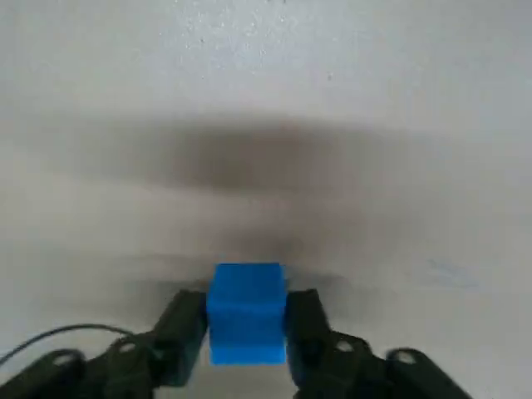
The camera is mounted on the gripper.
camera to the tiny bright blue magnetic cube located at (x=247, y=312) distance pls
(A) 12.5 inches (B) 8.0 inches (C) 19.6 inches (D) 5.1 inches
(D) 5.1 inches
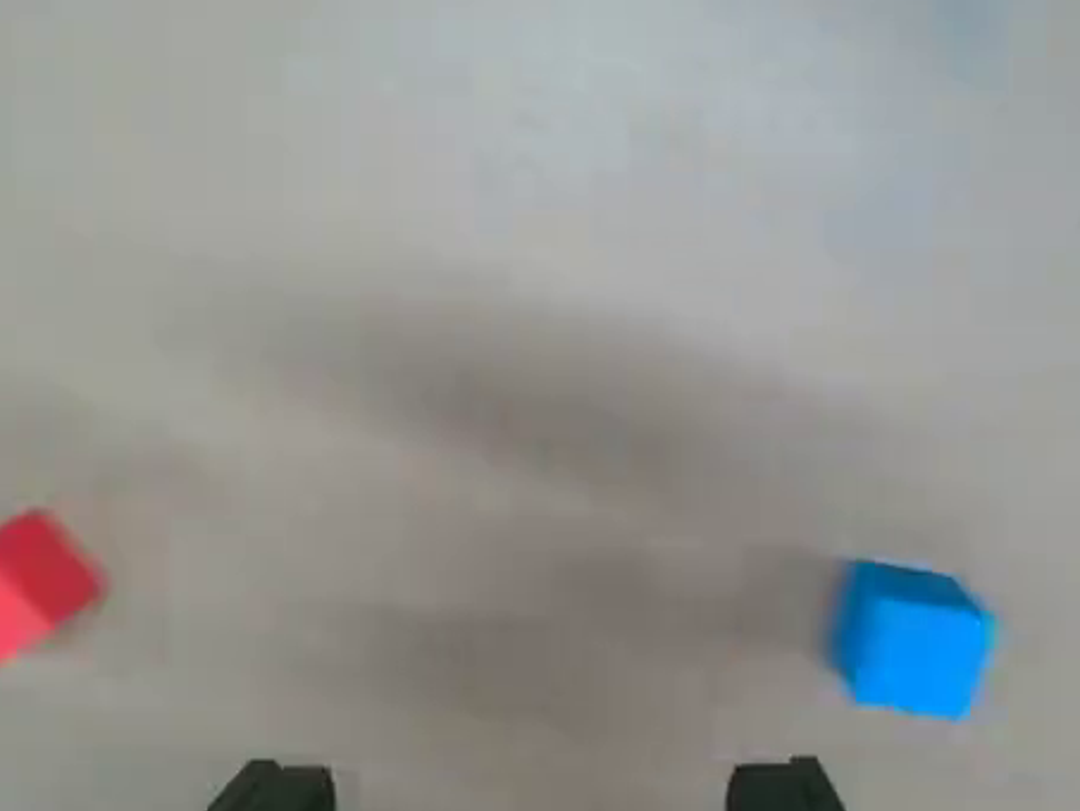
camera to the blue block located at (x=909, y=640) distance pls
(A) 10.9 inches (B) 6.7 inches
(A) 10.9 inches
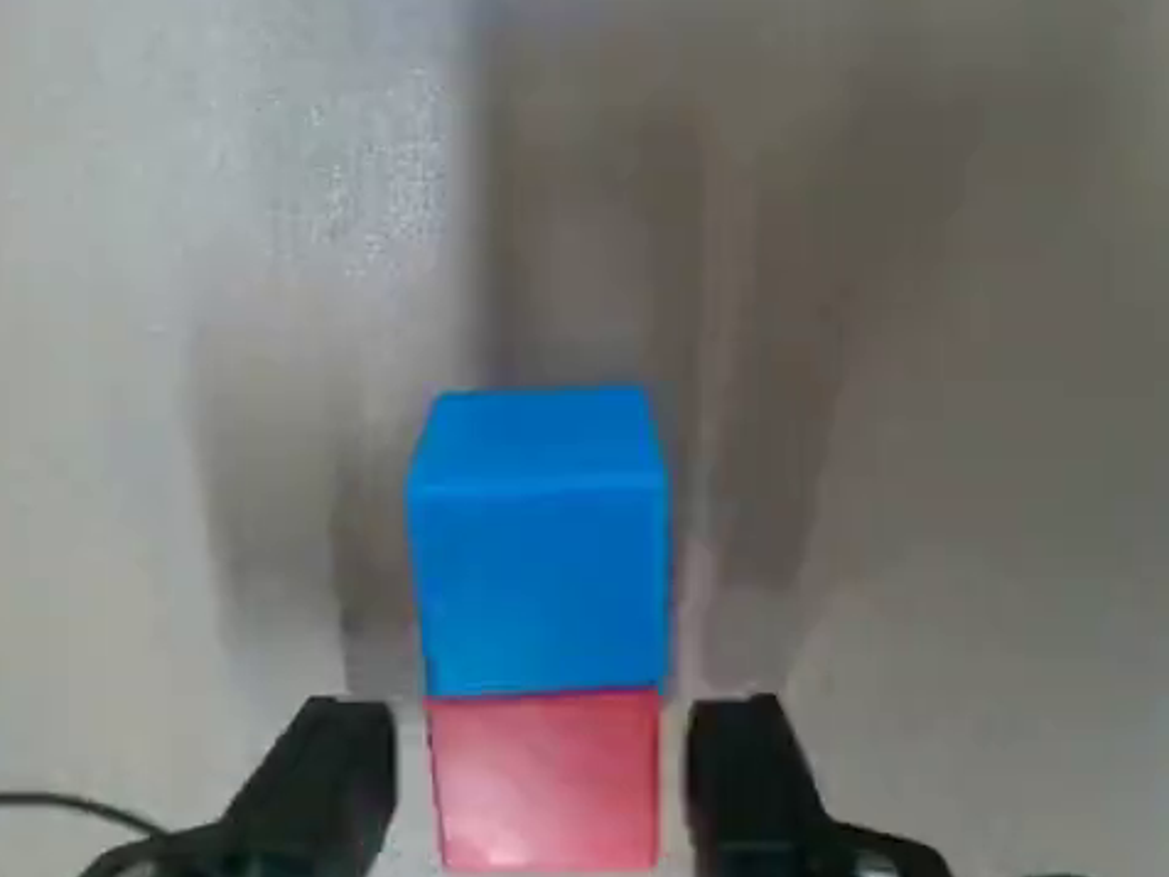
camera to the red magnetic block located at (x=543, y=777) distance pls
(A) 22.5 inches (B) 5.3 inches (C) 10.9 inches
(B) 5.3 inches
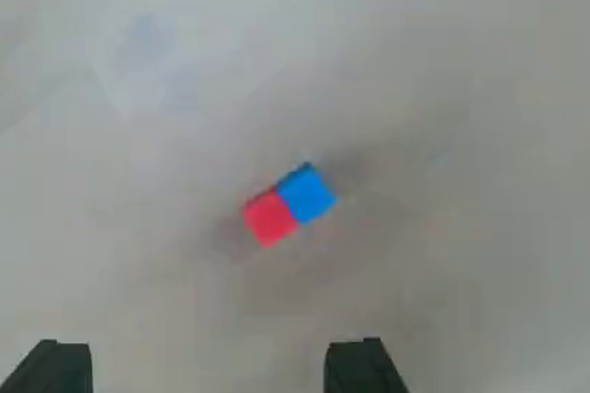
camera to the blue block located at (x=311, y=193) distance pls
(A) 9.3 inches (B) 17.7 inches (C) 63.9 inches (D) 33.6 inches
(B) 17.7 inches
